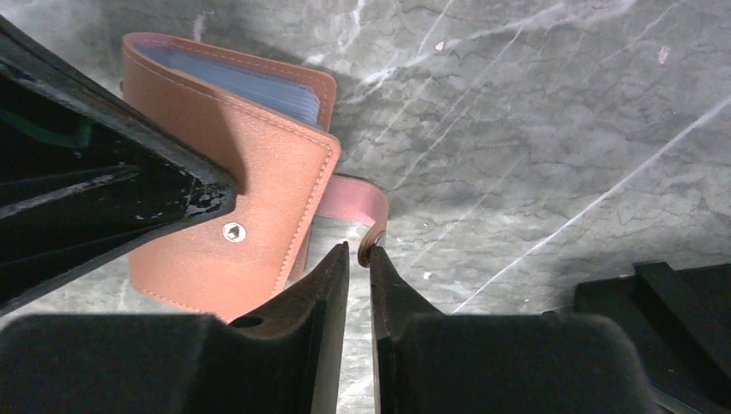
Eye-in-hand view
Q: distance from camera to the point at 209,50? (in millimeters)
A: 133 millimeters.
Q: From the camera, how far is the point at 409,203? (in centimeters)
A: 16.8 centimeters.
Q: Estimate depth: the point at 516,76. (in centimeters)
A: 13.7 centimeters.
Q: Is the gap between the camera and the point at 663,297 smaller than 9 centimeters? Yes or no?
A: No.
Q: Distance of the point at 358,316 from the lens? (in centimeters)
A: 20.9 centimeters.
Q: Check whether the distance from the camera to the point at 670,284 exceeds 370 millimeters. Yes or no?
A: No.
